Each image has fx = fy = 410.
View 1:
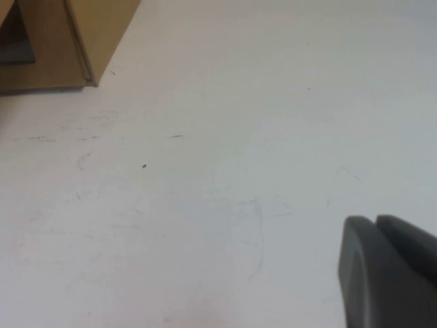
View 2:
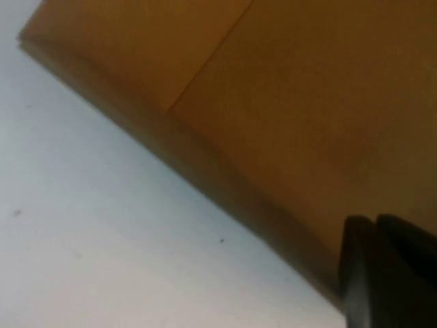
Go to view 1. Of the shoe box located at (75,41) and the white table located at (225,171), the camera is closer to the white table.
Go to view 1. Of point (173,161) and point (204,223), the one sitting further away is point (173,161).
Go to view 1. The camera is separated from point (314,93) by 16.6 inches.
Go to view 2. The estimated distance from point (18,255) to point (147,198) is 5.1 inches.
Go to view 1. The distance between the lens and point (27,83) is 18.4 inches.
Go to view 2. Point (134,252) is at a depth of 14.5 inches.
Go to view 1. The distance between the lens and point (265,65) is 18.9 inches.
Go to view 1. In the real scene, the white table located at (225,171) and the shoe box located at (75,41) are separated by 8.9 inches, point to point.
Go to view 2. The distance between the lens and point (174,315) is 13.6 inches.
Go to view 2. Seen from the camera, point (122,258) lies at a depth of 14.5 inches.
